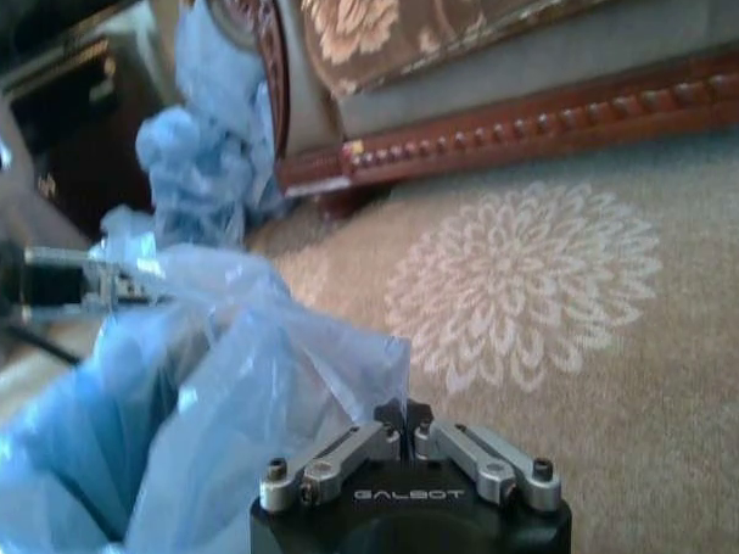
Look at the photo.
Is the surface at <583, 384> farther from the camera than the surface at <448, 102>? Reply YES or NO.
NO.
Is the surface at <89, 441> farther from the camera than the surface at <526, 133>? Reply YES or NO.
NO.
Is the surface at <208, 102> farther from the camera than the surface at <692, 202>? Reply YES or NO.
YES.
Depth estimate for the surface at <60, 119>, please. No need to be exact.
Approx. 1804 mm.
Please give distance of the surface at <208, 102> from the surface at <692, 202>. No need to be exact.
Approx. 1390 mm.
